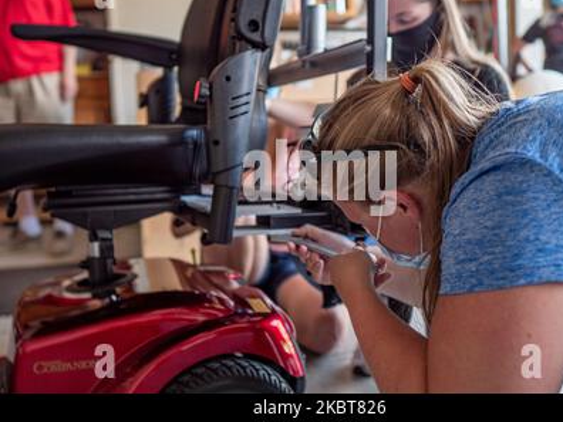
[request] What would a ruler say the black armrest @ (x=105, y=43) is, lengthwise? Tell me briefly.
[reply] Estimated 0.34 meters.
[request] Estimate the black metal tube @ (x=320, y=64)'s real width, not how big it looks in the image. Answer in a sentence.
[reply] I'd estimate 0.04 meters.
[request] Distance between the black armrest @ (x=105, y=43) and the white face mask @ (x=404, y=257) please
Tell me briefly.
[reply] Around 0.85 meters.
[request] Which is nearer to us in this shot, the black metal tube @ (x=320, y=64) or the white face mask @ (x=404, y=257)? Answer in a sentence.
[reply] The white face mask is nearer the lens.
